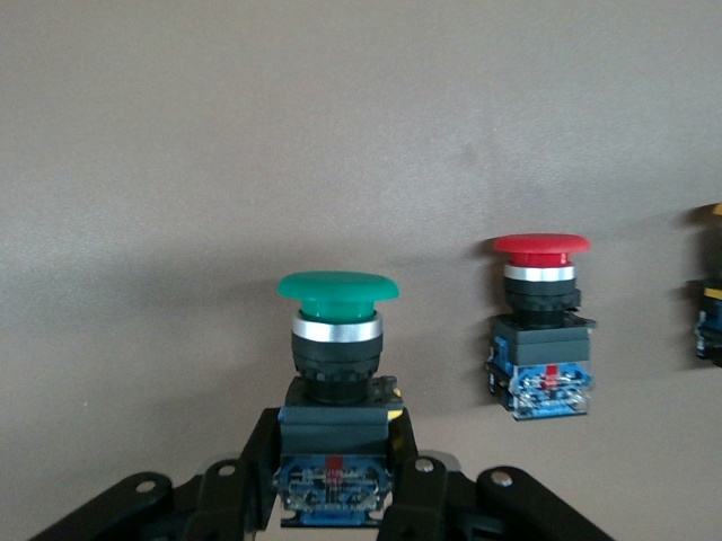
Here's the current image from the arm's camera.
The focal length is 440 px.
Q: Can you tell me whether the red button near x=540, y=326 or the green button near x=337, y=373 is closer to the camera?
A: green button
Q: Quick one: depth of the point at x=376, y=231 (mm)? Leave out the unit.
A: 201
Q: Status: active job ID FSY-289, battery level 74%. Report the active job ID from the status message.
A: The active job ID is FSY-289.
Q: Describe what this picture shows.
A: A black gripper is around a green mushroom-head push button on a plain grayish surface, with a red one to its right and part of another at the right edge.
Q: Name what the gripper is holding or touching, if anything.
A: The gripper is holding the push button with the green cap.
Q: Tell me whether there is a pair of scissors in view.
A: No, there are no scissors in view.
